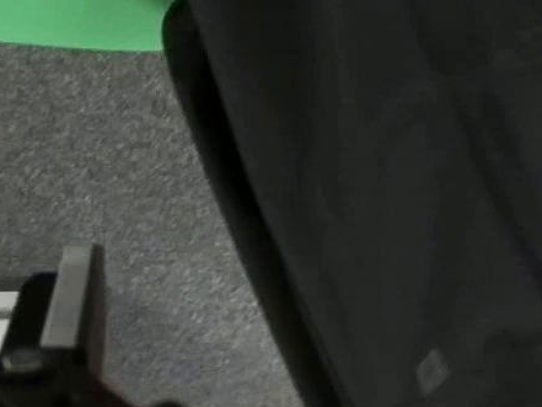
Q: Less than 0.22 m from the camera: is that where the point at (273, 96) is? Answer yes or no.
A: no
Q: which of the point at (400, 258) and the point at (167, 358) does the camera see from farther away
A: point at (167, 358)
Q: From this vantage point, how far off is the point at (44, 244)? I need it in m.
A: 2.17
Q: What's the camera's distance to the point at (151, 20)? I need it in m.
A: 1.21
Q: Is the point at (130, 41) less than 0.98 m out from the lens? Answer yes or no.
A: no
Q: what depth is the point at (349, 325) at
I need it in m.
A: 0.40
